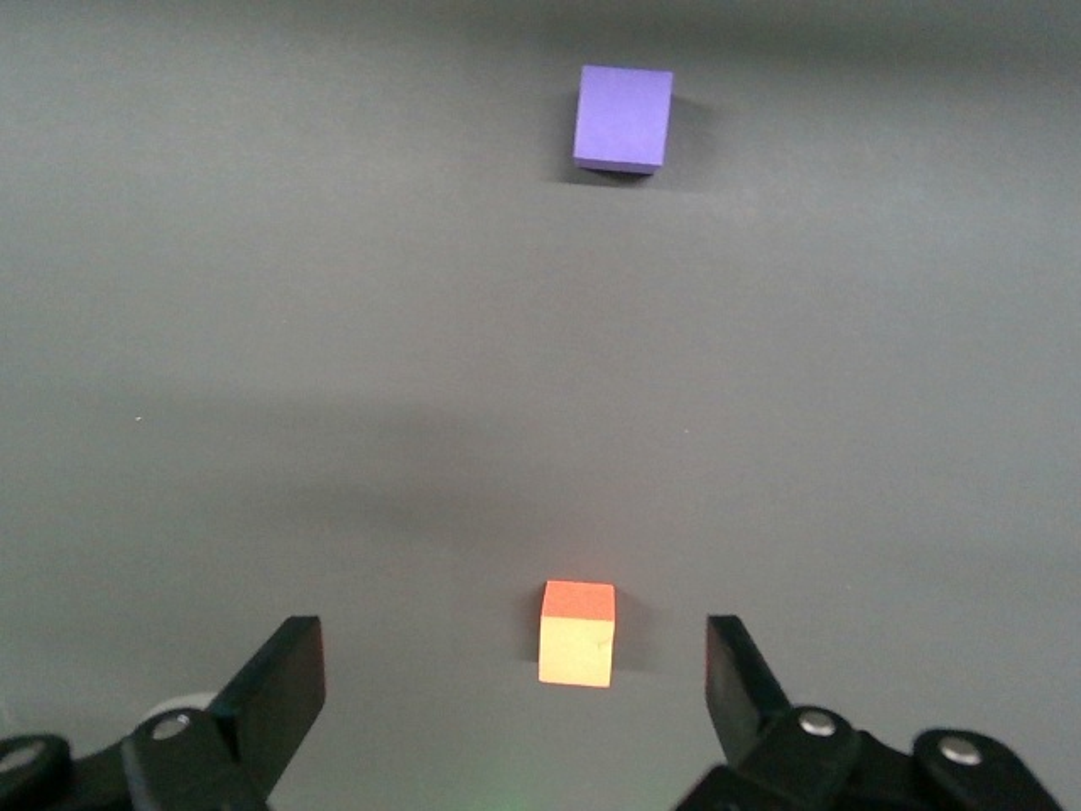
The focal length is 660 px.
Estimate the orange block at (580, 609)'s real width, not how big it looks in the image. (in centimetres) About 6.1 centimetres across.
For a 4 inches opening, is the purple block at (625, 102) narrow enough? yes
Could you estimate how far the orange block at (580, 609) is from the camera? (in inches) 21.7 inches, roughly.
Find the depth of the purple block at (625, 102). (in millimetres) 440 millimetres from the camera.
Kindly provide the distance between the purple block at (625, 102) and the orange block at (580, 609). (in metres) I get 0.393 metres.
